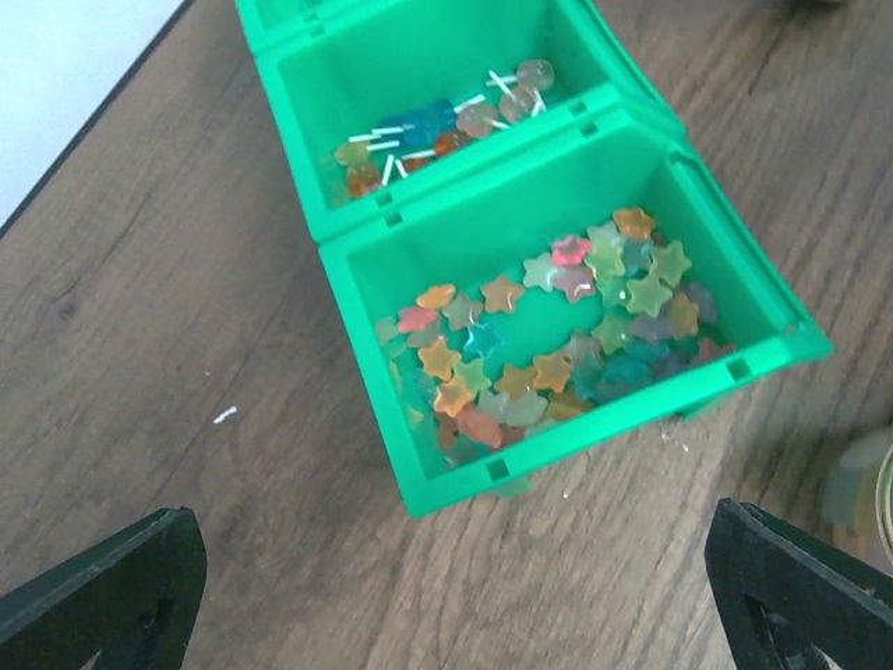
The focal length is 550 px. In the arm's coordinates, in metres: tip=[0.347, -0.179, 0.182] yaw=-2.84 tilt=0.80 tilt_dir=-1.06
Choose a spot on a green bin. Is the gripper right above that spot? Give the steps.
Green bin: pixel (586, 434)
Going straight down, the gripper lands at: (534, 535)
Offset right in the image ≈ 0.026 m
Offset up in the image ≈ 0.033 m
Image right, in the arm's axes = (cos(yaw), sin(yaw)) = (cos(-2.84), sin(-2.84)) = (-0.955, -0.297)
Image up, in the arm's axes = (-sin(yaw), cos(yaw)) = (0.297, -0.955)
Move = offset right × image right + offset up × image up = 0.026 × (-0.955, -0.297) + 0.033 × (0.297, -0.955) = (-0.015, -0.039) m
Goal = tip + move = (0.347, -0.179) + (-0.015, -0.039) = (0.332, -0.218) m
Distance to move = √((-0.015)² + (-0.039)²) = 0.042 m
Lined up (within 0.02 m)? 0.042 ≥ 0.02, so no
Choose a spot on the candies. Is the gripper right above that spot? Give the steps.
Candies: pixel (558, 335)
Going straight down, the gripper lands at: (534, 535)
Offset right in the image ≈ 0.018 m
Offset up in the image ≈ 0.096 m
Image right, in the arm's axes = (cos(yaw), sin(yaw)) = (cos(-2.84), sin(-2.84)) = (-0.955, -0.297)
Image up, in the arm's axes = (-sin(yaw), cos(yaw)) = (0.297, -0.955)
Move = offset right × image right + offset up × image up = 0.018 × (-0.955, -0.297) + 0.096 × (0.297, -0.955) = (0.011, -0.097) m
Goal = tip + move = (0.347, -0.179) + (0.011, -0.097) = (0.358, -0.276) m
Distance to move = √(0.011² + (-0.097)²) = 0.098 m
Lined up (within 0.02 m)? 0.098 ≥ 0.02, so no
